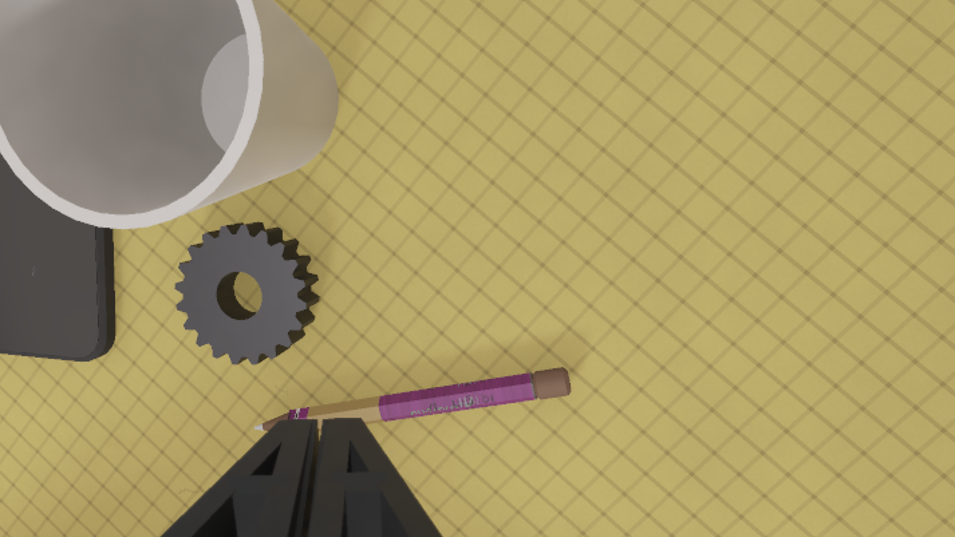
**Question:** Report the distance the cup lies ahead of the fingertips along the gripper's heading. Reply in plain English.
**Answer:** Along the tool axis, the cup sits beyond the tool tip by 119 millimeters.

**Question:** Before approaching the cup, how far must I move horizontally and vertically to be lined up? Reply in plain English.
**Answer:** In the wrist camera view, aligning the jaws with the cup takes a move of 57 millimeters to the left and 39 millimeters up.

**Question:** Relative to the hand, does the gear fall on the left or right? Reply in plain English.
**Answer:** Relative to the gripper, the gear is on the left.

**Question:** Right or left: which way to slide the gripper toward the pencil? Reply in plain English.
**Answer:** Measured against the claw, the pencil lies right.

**Question:** The gripper tips — how far from pixel x=853, y=301? Reply in plain English.
**Answer:** Pixel x=853, y=301 lies roughly 161 millimeters from the fingertips.

